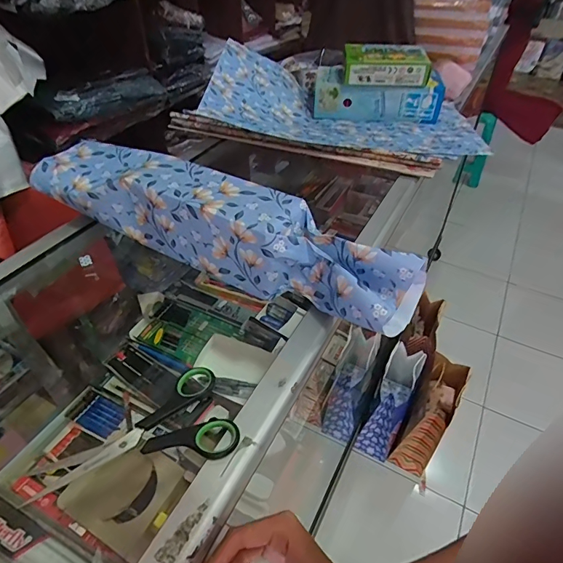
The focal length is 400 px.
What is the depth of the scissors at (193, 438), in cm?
32.9
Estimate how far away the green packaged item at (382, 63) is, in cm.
74.2
